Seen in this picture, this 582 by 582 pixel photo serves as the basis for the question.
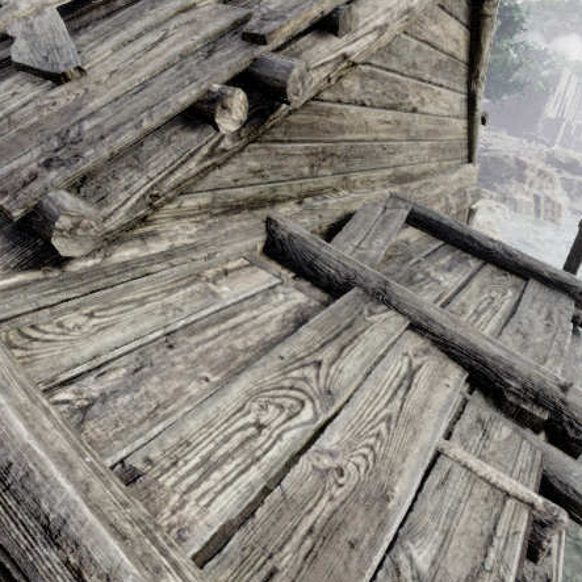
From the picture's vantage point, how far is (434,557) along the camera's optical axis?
1.55m

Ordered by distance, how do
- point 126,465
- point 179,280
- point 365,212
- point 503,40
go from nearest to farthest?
1. point 126,465
2. point 179,280
3. point 365,212
4. point 503,40

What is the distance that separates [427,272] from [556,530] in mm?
2179

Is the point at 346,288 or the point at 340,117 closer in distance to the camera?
the point at 346,288

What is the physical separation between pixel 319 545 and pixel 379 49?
3205 millimetres

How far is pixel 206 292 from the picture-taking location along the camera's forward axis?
2377 mm

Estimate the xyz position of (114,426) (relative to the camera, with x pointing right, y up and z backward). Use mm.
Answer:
(-655, -501, -1522)

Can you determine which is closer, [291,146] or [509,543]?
[509,543]

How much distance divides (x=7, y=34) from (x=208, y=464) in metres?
3.49

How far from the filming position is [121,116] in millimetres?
2055

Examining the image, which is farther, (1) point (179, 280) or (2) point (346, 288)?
(2) point (346, 288)

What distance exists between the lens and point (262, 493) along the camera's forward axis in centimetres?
151

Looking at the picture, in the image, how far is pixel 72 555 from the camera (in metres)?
1.04

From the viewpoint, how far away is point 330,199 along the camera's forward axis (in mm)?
3861

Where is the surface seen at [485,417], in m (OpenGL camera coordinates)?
(1.01, -0.66, -2.30)

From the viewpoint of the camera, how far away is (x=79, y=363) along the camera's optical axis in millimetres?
1674

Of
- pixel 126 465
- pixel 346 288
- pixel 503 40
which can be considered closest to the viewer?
pixel 126 465

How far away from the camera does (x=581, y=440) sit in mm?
2315

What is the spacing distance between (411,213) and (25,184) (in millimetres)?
3887

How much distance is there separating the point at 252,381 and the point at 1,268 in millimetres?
1178

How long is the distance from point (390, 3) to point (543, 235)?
2906cm

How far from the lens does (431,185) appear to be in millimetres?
6227

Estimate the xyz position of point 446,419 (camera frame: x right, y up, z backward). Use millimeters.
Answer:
(741, -621, -2111)
